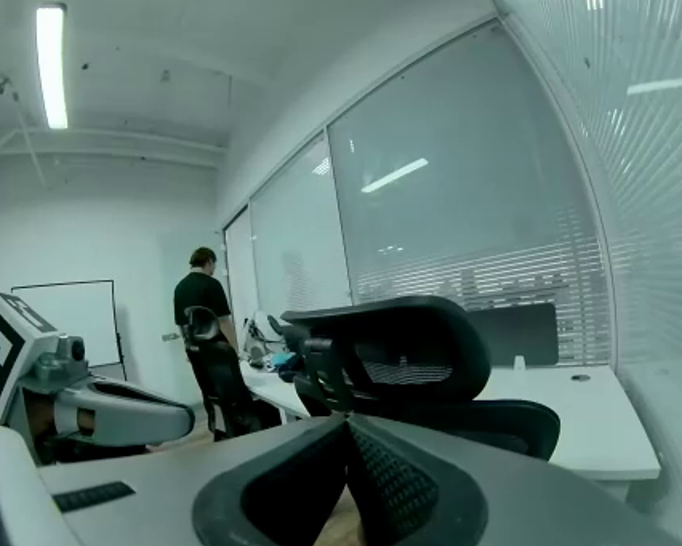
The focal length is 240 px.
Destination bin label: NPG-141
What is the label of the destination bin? NPG-141
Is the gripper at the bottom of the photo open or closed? Closed
Depth to the point at column 423, row 144, please. About 1.12 m from the camera.
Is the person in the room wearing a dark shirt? Yes
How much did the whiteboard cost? Can't tell from the photo
Which of the point at column 365, row 281 or the point at column 124, row 316 is the shorter distance from the camera? The point at column 365, row 281 sits closer.
